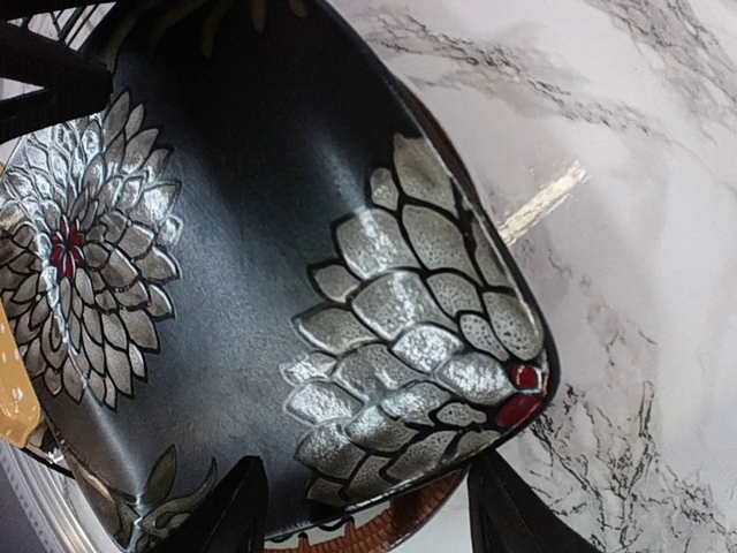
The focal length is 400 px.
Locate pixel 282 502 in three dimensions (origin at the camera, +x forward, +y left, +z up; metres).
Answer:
(0.106, 0.023, -0.070)

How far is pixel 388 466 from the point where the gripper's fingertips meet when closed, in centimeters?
0.6

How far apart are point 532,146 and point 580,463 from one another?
0.11 meters

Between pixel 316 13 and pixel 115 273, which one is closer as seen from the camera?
pixel 316 13

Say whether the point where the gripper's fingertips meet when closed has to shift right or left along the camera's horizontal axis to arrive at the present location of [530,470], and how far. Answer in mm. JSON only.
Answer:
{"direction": "right", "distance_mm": 59}

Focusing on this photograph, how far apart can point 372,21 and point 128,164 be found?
4.40 inches

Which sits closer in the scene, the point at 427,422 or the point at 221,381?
the point at 427,422

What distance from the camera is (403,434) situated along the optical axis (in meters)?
0.10

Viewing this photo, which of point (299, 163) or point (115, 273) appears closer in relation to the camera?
point (299, 163)

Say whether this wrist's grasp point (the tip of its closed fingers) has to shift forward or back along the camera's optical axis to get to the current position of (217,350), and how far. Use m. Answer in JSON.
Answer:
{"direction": "forward", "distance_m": 0.024}

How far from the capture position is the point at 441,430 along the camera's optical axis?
90 millimetres

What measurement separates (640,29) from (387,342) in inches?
5.99

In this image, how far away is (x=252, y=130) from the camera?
0.365 ft

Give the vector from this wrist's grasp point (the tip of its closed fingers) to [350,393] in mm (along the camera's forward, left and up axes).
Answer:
(7, 5, 20)

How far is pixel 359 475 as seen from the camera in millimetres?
98

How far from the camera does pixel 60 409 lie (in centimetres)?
13.3

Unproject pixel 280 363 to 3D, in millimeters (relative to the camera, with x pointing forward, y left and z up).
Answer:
(110, 22, -26)

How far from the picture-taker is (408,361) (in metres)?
0.10

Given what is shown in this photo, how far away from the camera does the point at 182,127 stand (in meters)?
0.12

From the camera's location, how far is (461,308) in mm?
89

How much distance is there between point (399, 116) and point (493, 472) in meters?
0.09

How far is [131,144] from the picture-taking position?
12.4 cm

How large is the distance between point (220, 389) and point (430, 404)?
6.6cm

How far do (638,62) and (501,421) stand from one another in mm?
136

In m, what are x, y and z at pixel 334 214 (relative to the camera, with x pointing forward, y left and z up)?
(0.103, 0.006, 0.015)
